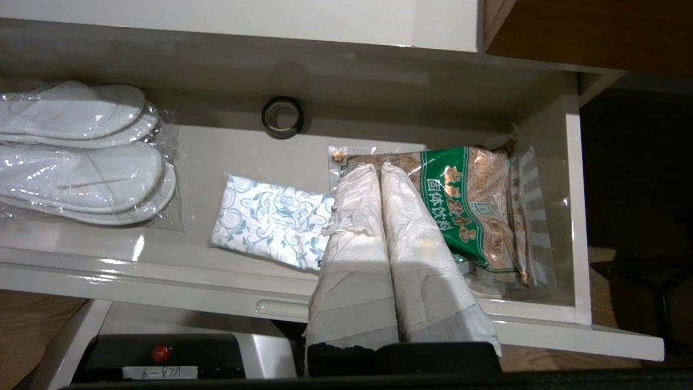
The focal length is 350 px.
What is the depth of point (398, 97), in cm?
49.4
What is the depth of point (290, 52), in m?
0.391
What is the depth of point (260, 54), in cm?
40.6
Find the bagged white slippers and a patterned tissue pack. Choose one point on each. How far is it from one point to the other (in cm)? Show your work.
Bagged white slippers: pixel (82, 162), depth ≈ 49.5 cm
Patterned tissue pack: pixel (271, 216), depth ≈ 47.1 cm
Offset in the image plane ≈ 28.8 cm
Depth offset = 49.5 − 47.1 = 2.4 cm
Distance = √(offset in the image plane² + depth offset²) = √(28.8² + 2.4²) = 28.9 cm
